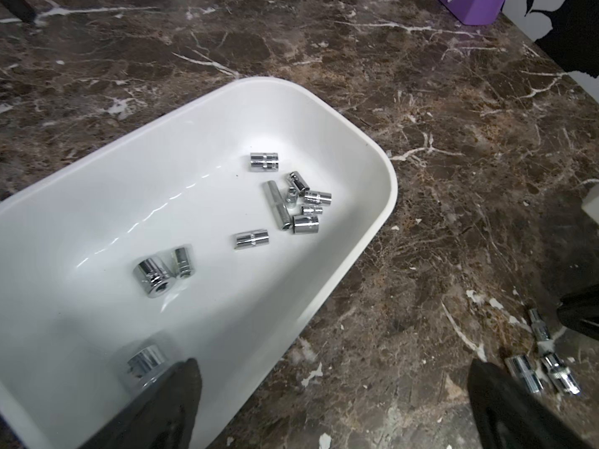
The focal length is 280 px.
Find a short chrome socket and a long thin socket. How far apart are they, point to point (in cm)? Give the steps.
Short chrome socket: pixel (251, 238), depth ≈ 23.0 cm
Long thin socket: pixel (285, 221), depth ≈ 24.3 cm
Difference across the image ≈ 2.8 cm
Depth difference = 24.3 - 23.0 = 1.3 cm
Total distance = √(difference across the image² + depth difference²) = √(2.8² + 1.3²) = 3.1 cm
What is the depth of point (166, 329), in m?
0.194
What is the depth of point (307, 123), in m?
0.254
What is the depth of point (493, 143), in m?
0.377
